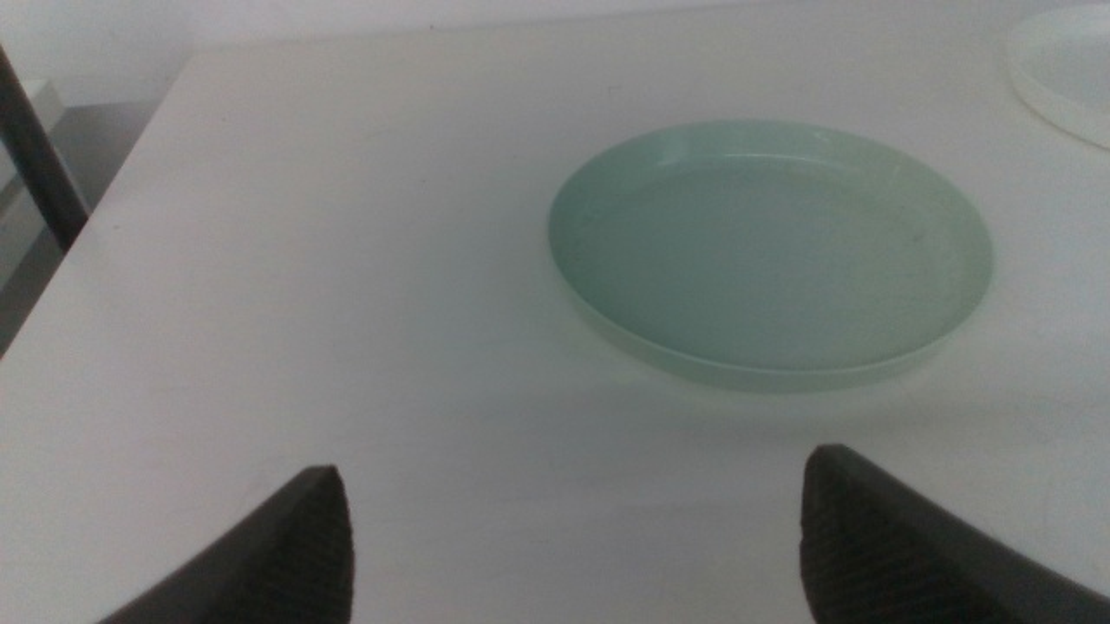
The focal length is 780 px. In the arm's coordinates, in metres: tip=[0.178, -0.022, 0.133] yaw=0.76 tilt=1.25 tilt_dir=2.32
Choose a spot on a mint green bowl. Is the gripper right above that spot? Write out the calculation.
Mint green bowl: pixel (772, 252)
Where the gripper would land: below the picture
Error right in the picture ≈ 0.098 m
Error up in the picture ≈ 0.222 m
Picture right, in the arm's axes = (cos(yaw), sin(yaw)) = (cos(0.76), sin(0.76)) = (0.725, 0.689)
Picture up, in the arm's axes = (-sin(yaw), cos(yaw)) = (-0.689, 0.725)
Move = error right * picture right + error up * picture up = 0.098 * (0.725, 0.689) + 0.222 * (-0.689, 0.725) = (-0.082, 0.228) m
Goal = tip + move = (0.178, -0.022) + (-0.082, 0.228) = (0.096, 0.206) m
Distance to move = sqrt((-0.082)^2 + 0.228^2) = 0.242 m
Lined up (within 0.02 m)? 0.242 >= 0.02, so no
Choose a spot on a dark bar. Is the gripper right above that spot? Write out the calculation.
Dark bar: pixel (32, 153)
Where the gripper would land: below the picture
Error right in the picture ≈ -0.254 m
Error up in the picture ≈ 0.276 m
Picture right, in the arm's axes = (cos(yaw), sin(yaw)) = (cos(0.76), sin(0.76)) = (0.725, 0.689)
Picture up, in the arm's axes = (-sin(yaw), cos(yaw)) = (-0.689, 0.725)
Move = error right * picture right + error up * picture up = -0.254 * (0.725, 0.689) + 0.276 * (-0.689, 0.725) = (-0.374, 0.025) m
Goal = tip + move = (0.178, -0.022) + (-0.374, 0.025) = (-0.196, 0.003) m
Distance to move = sqrt((-0.374)^2 + 0.025^2) = 0.375 m
Lined up (within 0.02 m)? 0.375 >= 0.02, so no
